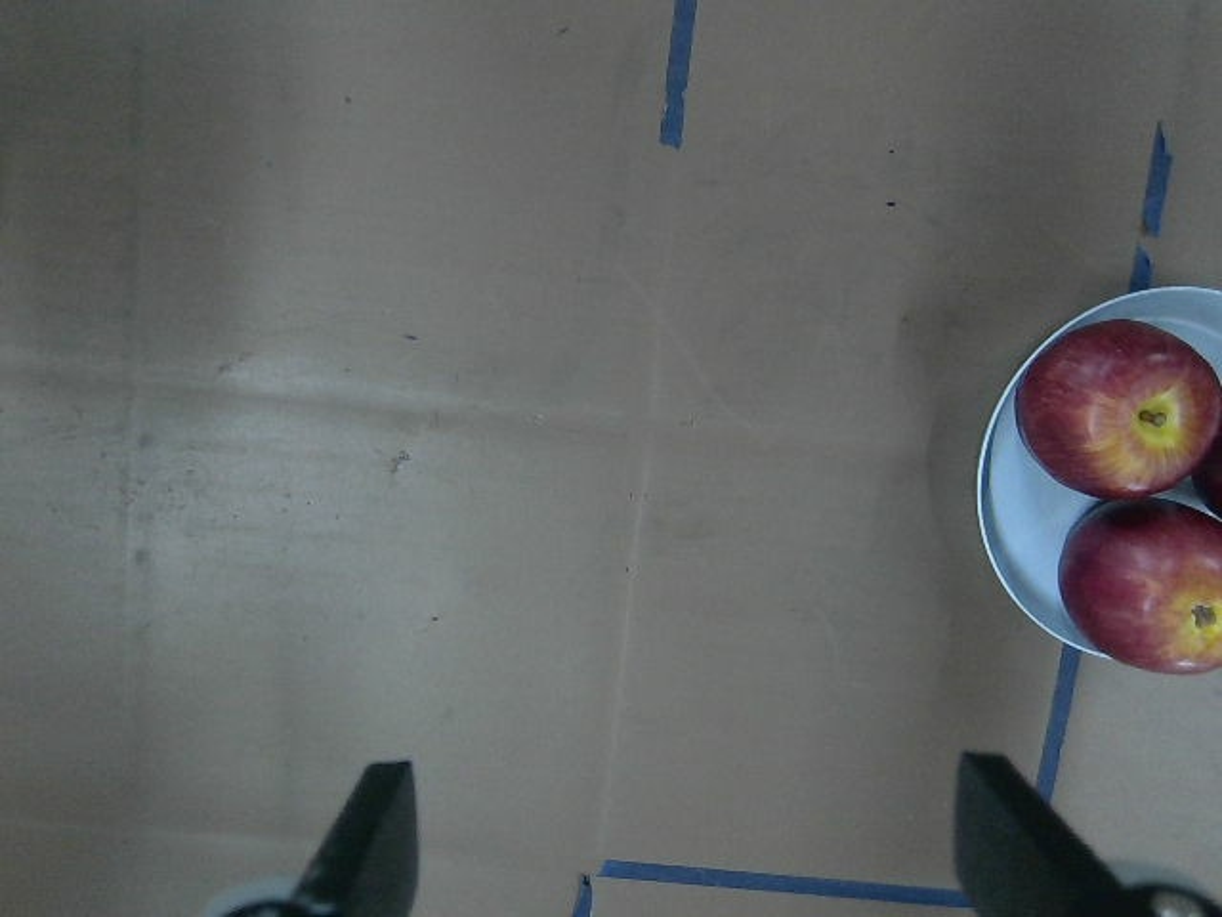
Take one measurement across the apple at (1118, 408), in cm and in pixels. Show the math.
Real size ≈ 7.7 cm
Edges: (1054, 344), (1184, 474)
Apparent size = √((1184 − 1054)² + (474 − 344)²) = 184 px
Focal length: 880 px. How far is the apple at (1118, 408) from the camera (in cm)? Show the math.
Distance from the camera = focal length × real size / apparent size = 880 × 7.7 / 184 = 36.8 cm
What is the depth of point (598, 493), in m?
0.44
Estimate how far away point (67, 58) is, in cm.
40.7
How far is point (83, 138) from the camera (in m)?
0.41
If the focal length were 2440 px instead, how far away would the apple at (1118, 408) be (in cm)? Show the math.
Distance from the camera = focal length × real size / apparent size = 2440 × 7.7 / 184 = 102.1 cm
